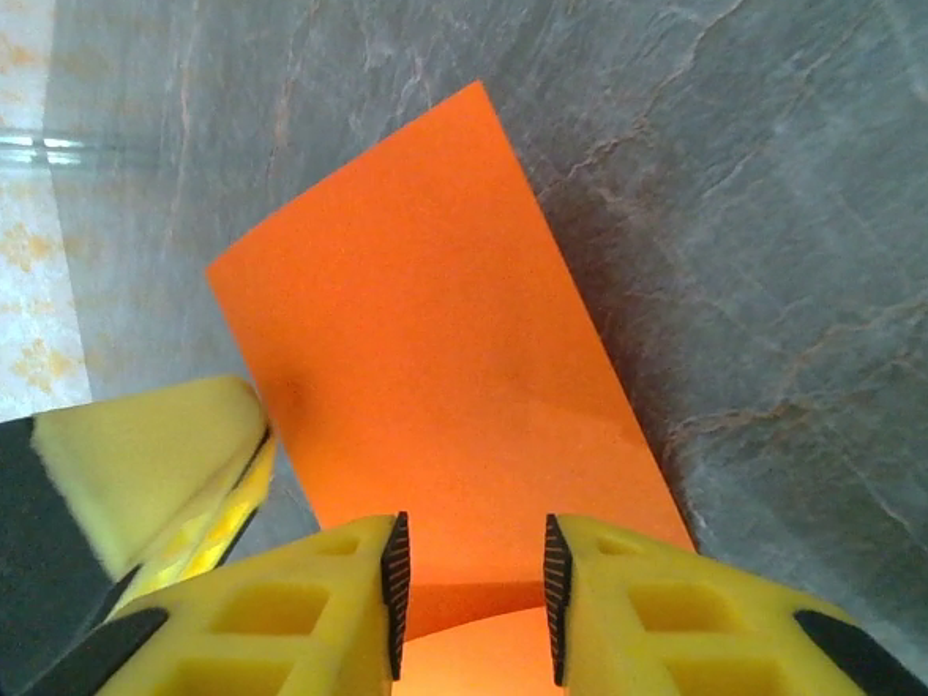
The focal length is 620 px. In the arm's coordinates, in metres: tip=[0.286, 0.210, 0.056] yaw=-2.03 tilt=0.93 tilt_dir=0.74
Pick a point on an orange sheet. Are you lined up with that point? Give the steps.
Orange sheet: pixel (423, 396)
Spot straight below the gripper: (621, 483)
Error right in the picture ≈ -0.037 m
Error up in the picture ≈ 0.012 m
Picture right, in the arm's axes = (cos(yaw), sin(yaw)) = (cos(-2.03), sin(-2.03)) = (-0.443, -0.896)
Picture up, in the arm's axes = (-sin(yaw), cos(yaw)) = (0.896, -0.443)
Move = error right × picture right + error up × picture up = -0.037 × (-0.443, -0.896) + 0.012 × (0.896, -0.443) = (0.027, 0.028) m
Goal = tip + move = (0.286, 0.210) + (0.027, 0.028) = (0.313, 0.238) m
Length of the move = √(0.027² + 0.028²) = 0.039 m
Lined up (within 0.02 m)? 0.039 ≥ 0.02, so no
